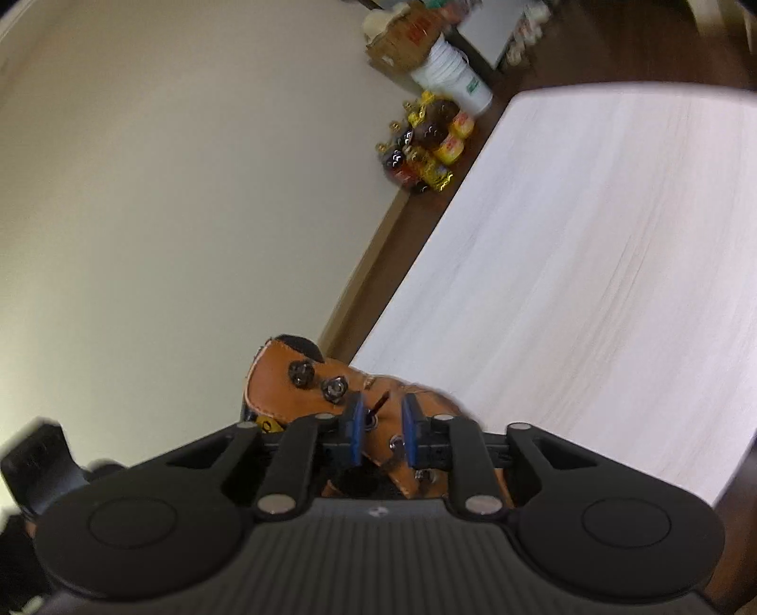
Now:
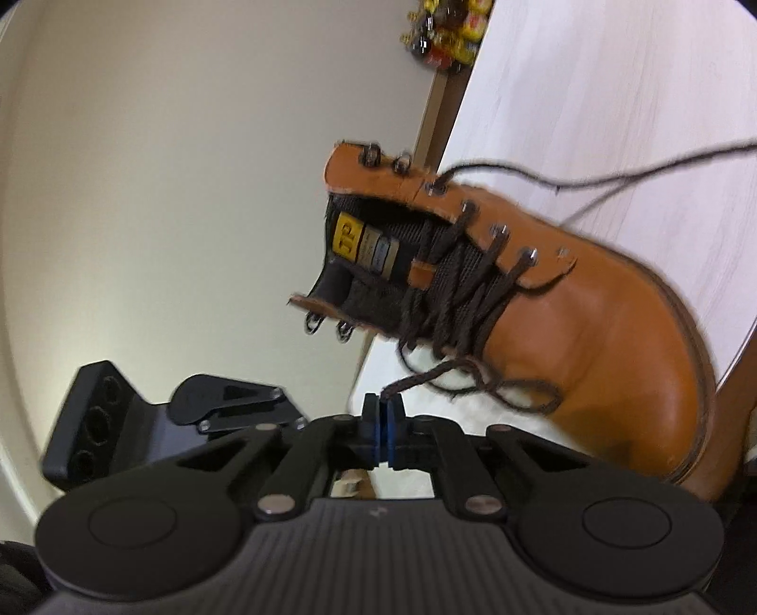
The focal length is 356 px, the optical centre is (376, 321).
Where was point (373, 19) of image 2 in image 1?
[358, 120]
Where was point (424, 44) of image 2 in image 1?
[397, 157]
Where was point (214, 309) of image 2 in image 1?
[132, 368]
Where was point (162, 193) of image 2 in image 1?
[113, 236]
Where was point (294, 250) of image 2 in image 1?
[221, 333]
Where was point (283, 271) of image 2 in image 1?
[206, 351]
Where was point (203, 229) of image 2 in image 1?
[141, 287]
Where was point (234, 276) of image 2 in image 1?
[159, 342]
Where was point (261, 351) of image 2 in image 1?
[169, 422]
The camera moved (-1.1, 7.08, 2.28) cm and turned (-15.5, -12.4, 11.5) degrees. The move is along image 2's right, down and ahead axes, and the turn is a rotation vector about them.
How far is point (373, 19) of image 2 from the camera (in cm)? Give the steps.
Same point in image 1: (358, 120)
Lens distortion: too large to triangulate
Depth by eye ≈ 131.4 cm
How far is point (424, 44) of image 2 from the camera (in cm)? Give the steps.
Same point in image 1: (397, 157)
Lens distortion: too large to triangulate
Depth by eye ≈ 138.9 cm
